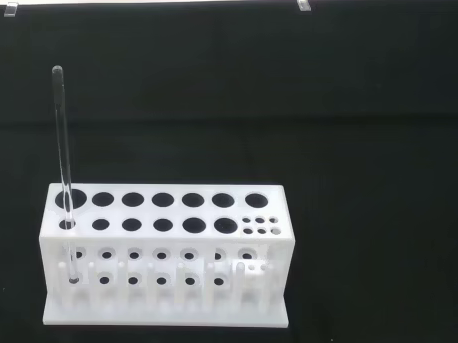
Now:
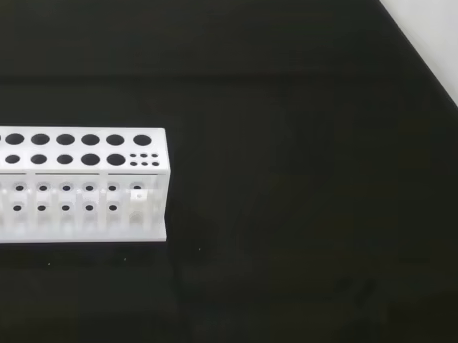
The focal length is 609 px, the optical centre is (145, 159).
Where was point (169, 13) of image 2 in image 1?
[270, 48]
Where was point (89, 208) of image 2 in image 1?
[190, 282]
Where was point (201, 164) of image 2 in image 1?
[323, 226]
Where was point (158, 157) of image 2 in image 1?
[278, 223]
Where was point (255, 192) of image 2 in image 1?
[396, 264]
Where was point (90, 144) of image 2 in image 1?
[193, 206]
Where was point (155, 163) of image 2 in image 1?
[275, 230]
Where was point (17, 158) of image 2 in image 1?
[106, 223]
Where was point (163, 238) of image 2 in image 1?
[284, 323]
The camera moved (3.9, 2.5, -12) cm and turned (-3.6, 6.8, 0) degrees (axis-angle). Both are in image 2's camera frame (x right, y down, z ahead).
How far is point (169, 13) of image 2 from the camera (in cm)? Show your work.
In image 1: (270, 48)
Lens distortion: small
With the camera's turn undone = (270, 48) rotated by (3.6, -6.8, 0) degrees = (197, 10)
Disparity in x = 197 - 169 = 28 px
Pixels from centre = 197 - 145 = 52 px
Depth = (focal length * move right - pixels from centre * move ahead) / disparity = (609 * 3.9 - 52 * (-12)) / 28 = (2375.1 - (-624)) / 28 = 2999.1 / 28 = 107.1 cm
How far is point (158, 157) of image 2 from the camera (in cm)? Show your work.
In image 1: (278, 223)
Lens distortion: small
With the camera's turn undone = (278, 223) rotated by (3.6, -6.8, 0) degrees = (203, 184)
Disparity in x = 203 - 158 = 45 px
Pixels from centre = 203 - 145 = 58 px
Depth = (focal length * move right - pixels from centre * move ahead) / disparity = (609 * 3.9 - 58 * (-12)) / 45 = (2375.1 - (-696)) / 45 = 3071.1 / 45 = 68.2 cm
